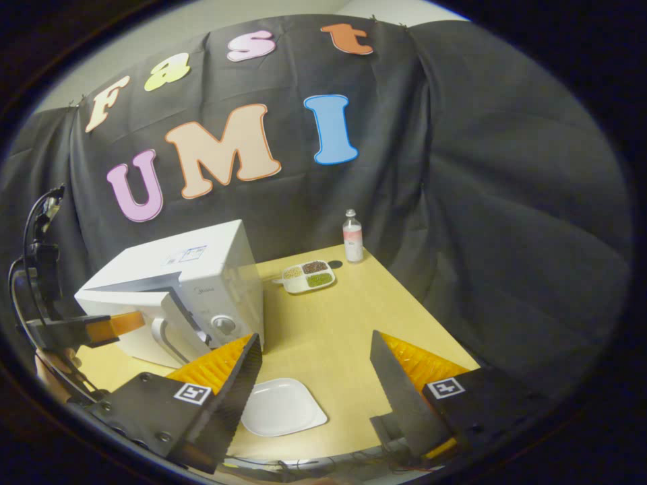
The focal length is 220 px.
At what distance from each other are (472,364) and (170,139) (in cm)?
108.8

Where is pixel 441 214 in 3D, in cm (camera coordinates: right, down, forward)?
(47.9, -13.0, 76.7)

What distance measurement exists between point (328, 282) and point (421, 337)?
1.041ft

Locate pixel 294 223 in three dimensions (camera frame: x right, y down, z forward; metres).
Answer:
(-0.105, -0.080, 0.781)

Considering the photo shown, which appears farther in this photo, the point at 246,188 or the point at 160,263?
the point at 246,188

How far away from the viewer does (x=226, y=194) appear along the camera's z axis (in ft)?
2.219

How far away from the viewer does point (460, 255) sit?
72.0 cm

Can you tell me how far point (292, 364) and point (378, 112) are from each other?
3.041 feet

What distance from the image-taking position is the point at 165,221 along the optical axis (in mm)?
656

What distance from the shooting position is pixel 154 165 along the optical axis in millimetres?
558

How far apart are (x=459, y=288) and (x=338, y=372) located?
0.687 metres

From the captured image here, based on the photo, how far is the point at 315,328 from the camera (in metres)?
0.446

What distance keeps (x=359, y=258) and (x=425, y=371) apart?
0.617 metres

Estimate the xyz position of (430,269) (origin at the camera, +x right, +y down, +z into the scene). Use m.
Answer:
(0.497, 0.138, 0.894)

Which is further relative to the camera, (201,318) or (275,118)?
(275,118)

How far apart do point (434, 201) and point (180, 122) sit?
1.036 meters

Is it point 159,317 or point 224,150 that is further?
point 224,150

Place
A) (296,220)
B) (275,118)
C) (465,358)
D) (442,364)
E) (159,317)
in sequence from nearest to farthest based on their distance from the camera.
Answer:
(442,364) < (159,317) < (465,358) < (275,118) < (296,220)

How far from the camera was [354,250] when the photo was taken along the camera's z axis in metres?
0.680

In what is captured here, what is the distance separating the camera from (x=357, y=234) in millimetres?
661

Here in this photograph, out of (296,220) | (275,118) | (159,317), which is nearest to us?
(159,317)

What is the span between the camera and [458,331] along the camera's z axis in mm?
751

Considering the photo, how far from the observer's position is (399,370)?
3.40 inches
